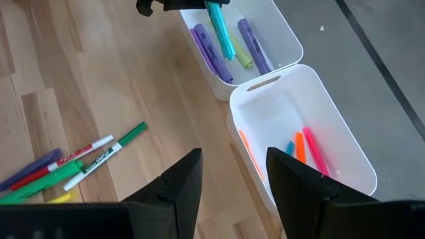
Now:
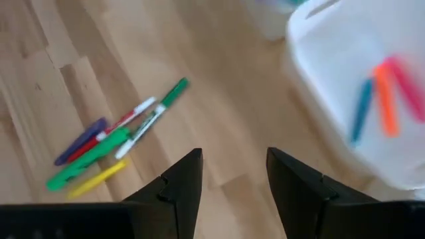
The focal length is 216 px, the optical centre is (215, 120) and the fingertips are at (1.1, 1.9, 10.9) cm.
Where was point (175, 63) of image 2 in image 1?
[138, 108]
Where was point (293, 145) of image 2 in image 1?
[231, 191]
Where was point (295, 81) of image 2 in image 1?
[235, 137]
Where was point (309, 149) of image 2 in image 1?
[243, 196]
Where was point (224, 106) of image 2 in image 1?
[175, 150]
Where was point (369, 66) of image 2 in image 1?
[292, 131]
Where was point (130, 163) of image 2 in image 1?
[78, 196]
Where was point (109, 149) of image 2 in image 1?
[59, 180]
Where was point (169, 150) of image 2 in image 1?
[119, 186]
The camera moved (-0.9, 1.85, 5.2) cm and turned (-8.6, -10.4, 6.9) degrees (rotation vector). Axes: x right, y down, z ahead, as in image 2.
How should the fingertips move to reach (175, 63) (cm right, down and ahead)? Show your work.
In image 1: (138, 108)
Lens distortion: small
Corrected for the turn = (138, 108) rotated by (8.6, 10.4, -6.9) degrees = (176, 83)
Shift in y = 83 - 63 = 20 px
Pixels from centre = 83 - 120 = -37 px
Depth = (focal length × move down - pixels from centre × move ahead) / shift = (216 × 1.85 - (-37) × 5.2) / 20 = (399.6 - (-192.4)) / 20 = 592 / 20 = 29.6 cm
Right of the camera = (x - centre x) × depth / focal length = (175 - 215) × 29.6 / 216 = -5.5 cm
Down from the camera = (y - centre y) × depth / focal length = (63 - 120) × 29.6 / 216 = -7.8 cm
Offset = (right, down, depth) - fingertips = (-5.5, -7.8, 29.6) - (1.1, 1.9, 10.9) = (-6.6, -9.7, 18.7) cm
If I closed now, would that point be between the fingertips? no
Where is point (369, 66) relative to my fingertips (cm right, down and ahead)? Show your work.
In image 1: (292, 131)
Lens distortion: small
Corrected for the turn = (292, 131) rotated by (8.6, 10.4, -6.9) degrees = (339, 85)
Shift in x = 339 - 369 = -30 px
Pixels from centre = 339 - 215 = 124 px
Depth = (focal length × move right - pixels from centre × move ahead) / shift = (216 × (-0.9) - 124 × 5.2) / (-30) = (-194.4 - 644.8) / (-30) = -839.2 / (-30) = 28.0 cm
Right of the camera ≈ 20.2 cm
Down from the camera ≈ -7.0 cm
Offset = (right, down, depth) - fingertips = (20.2, -7.0, 28.0) - (1.1, 1.9, 10.9) = (19.1, -8.9, 17.1) cm
If I closed now, would that point be between the fingertips? no
